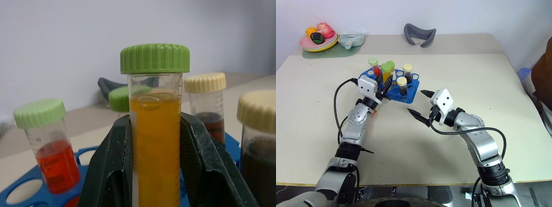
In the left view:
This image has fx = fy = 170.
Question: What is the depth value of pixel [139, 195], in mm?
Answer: 88 millimeters

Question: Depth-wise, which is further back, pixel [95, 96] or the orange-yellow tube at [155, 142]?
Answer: Pixel [95, 96]

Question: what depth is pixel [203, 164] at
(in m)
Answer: 0.061 meters

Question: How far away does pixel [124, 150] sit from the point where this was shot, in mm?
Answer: 67 millimeters

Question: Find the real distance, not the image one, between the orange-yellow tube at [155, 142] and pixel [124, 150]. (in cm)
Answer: 1.8 centimeters

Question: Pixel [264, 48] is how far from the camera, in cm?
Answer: 85.2 centimeters

